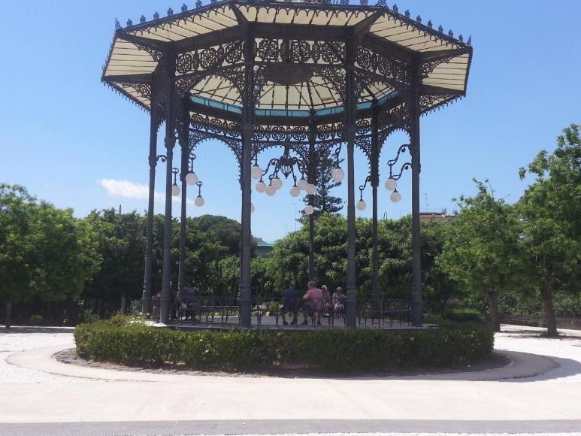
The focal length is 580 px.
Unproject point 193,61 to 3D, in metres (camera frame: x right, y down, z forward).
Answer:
(-2.26, -3.65, 13.56)

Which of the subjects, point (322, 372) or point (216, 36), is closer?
point (322, 372)

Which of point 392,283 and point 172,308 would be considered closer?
point 172,308

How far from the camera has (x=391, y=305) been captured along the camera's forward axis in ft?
44.8

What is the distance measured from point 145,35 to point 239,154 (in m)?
4.84

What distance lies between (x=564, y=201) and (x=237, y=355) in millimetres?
16840

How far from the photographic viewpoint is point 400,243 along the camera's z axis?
3371cm

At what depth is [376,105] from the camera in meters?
16.8

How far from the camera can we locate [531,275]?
92.5ft

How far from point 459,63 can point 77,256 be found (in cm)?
2051

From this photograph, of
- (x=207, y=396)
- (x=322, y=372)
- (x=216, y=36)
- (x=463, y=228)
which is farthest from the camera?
(x=463, y=228)

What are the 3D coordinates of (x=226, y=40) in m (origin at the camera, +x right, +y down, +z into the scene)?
(-1.44, -4.01, 13.15)

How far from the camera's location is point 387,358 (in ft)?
37.7

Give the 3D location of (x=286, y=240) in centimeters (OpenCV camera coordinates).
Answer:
(-23, 137, 3558)

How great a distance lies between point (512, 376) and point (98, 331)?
862cm

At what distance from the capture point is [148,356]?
1154 centimetres

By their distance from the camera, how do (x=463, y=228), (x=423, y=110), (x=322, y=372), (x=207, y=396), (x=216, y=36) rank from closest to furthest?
1. (x=207, y=396)
2. (x=322, y=372)
3. (x=216, y=36)
4. (x=423, y=110)
5. (x=463, y=228)

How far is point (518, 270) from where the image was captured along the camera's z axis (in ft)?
92.4

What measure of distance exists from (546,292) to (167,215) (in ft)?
73.6

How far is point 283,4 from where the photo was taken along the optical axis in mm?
11389

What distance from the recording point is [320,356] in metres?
11.0

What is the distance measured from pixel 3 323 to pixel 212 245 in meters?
13.6

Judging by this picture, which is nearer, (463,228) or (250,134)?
(250,134)
